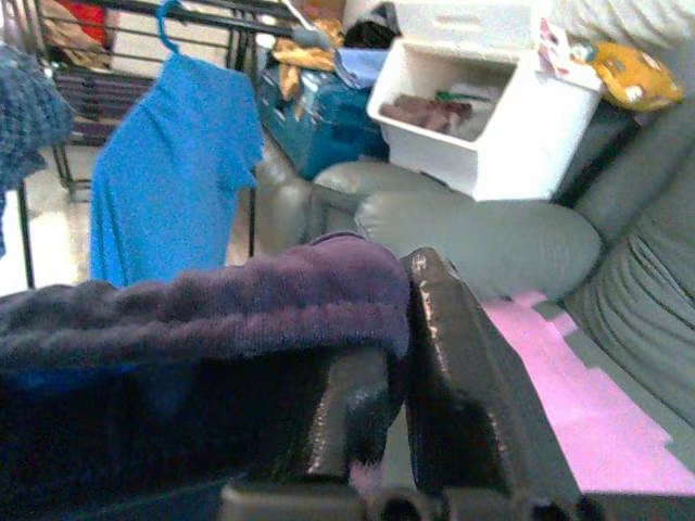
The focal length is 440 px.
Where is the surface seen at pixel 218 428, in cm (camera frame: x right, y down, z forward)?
(-2.6, 3.5, 9.0)

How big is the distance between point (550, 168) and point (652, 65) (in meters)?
0.282

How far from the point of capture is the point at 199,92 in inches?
25.78

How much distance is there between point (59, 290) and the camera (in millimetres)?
81

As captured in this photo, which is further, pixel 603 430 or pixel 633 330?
pixel 633 330

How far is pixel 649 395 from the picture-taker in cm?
77.0

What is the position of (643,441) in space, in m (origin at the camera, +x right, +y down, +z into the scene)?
(0.442, 0.278, 0.655)

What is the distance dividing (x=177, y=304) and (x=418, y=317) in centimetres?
3.8

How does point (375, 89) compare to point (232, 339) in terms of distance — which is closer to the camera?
point (232, 339)

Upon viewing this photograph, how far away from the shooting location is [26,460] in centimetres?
8.8

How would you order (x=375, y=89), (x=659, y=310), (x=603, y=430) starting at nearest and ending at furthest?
(x=603, y=430)
(x=659, y=310)
(x=375, y=89)

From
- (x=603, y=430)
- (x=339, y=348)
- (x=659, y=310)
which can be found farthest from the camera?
(x=659, y=310)

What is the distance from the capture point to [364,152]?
109.8 centimetres

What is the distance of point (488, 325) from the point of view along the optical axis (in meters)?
0.072

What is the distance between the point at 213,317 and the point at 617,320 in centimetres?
95.7

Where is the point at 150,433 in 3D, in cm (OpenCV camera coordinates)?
(-4.0, 3.7, 9.1)

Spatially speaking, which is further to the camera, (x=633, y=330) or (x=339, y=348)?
(x=633, y=330)

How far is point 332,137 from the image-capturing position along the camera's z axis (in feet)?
3.467

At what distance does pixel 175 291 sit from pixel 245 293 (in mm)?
12

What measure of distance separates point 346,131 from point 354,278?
103.1 centimetres

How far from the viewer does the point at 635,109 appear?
944 mm

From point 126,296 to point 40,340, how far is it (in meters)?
0.016

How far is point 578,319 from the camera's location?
90.4 centimetres
